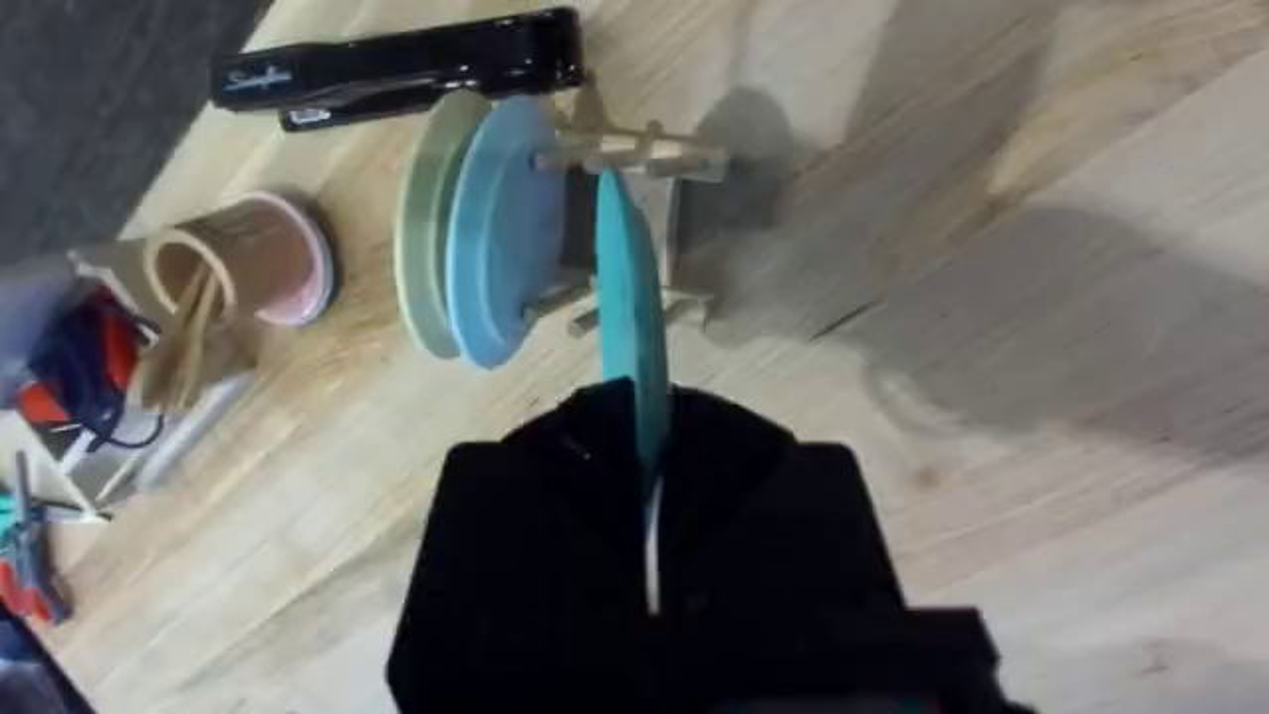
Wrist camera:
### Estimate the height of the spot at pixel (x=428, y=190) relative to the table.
Around 0.113 m

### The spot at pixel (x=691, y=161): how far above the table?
Around 0.015 m

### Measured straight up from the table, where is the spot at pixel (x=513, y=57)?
Around 0.029 m

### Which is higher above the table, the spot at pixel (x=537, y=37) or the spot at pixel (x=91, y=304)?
The spot at pixel (x=91, y=304)

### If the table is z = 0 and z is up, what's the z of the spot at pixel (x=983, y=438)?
Around 0.000 m

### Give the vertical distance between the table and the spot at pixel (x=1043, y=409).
Around 0.000 m

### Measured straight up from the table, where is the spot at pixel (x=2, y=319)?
Around 0.082 m

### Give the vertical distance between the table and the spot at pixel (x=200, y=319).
Around 0.075 m

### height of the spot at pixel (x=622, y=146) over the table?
Around 0.018 m

